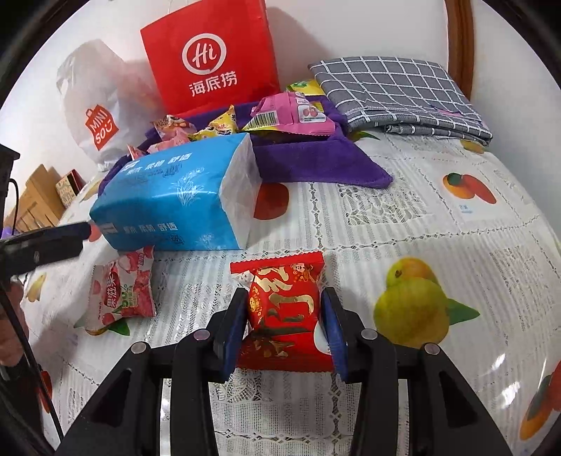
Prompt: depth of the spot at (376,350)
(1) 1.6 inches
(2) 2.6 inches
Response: (2)

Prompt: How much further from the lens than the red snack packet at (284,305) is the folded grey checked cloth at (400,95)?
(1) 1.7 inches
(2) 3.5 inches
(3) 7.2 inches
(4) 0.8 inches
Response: (3)

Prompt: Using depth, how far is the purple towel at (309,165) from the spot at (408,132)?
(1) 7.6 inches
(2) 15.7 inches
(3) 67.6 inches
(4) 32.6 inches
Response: (1)

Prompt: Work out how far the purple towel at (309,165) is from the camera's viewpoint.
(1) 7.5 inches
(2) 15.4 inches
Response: (1)

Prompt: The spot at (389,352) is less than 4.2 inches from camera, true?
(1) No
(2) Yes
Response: (2)

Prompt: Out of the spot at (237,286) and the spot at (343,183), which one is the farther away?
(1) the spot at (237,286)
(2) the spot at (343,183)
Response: (2)

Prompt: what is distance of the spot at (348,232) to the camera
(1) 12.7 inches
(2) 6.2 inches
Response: (2)

